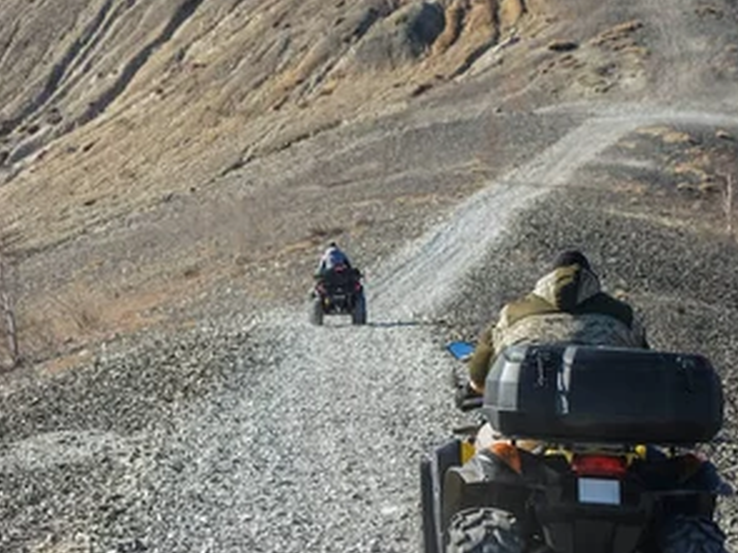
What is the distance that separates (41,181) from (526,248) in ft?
131

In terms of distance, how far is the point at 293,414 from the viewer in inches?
865

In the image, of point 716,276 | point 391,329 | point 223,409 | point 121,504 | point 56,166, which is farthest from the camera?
point 56,166

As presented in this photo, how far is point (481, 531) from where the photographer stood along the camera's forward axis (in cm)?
1088

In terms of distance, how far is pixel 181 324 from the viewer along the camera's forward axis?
36.3 meters

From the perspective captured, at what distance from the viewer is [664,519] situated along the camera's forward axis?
11.0 metres

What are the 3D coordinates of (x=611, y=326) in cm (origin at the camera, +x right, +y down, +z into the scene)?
(151, 31, 1155)

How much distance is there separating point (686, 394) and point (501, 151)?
4950 cm

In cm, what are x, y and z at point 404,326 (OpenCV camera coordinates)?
(58, 83, 3074)

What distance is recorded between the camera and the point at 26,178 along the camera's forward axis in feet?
254

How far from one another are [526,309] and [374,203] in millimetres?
41644

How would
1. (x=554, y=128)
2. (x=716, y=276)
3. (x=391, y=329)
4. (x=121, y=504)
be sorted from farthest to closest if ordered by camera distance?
(x=554, y=128), (x=716, y=276), (x=391, y=329), (x=121, y=504)

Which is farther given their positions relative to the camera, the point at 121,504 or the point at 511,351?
the point at 121,504

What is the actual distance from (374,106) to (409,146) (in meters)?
9.79

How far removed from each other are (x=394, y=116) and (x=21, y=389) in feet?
124

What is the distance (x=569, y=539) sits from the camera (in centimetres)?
1101

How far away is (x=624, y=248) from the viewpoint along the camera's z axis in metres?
42.0

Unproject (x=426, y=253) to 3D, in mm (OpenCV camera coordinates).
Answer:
(1278, -502, 41133)

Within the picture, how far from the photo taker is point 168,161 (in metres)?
72.8

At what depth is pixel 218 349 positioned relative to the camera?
29.3 metres

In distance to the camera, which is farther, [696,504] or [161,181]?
[161,181]

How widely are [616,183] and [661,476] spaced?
1701 inches

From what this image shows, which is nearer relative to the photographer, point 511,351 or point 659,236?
point 511,351
